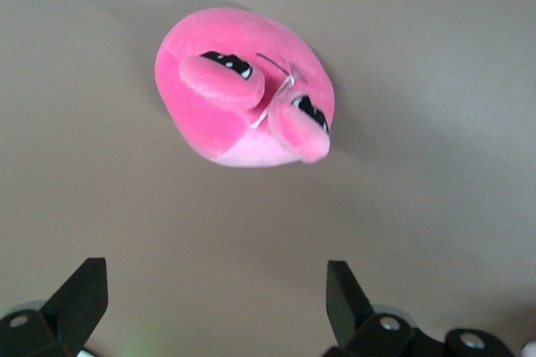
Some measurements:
How far are the pincers' tips from the pink toy at pixel (x=243, y=90)?
[A] 12.0 cm [B] 8.3 cm
A
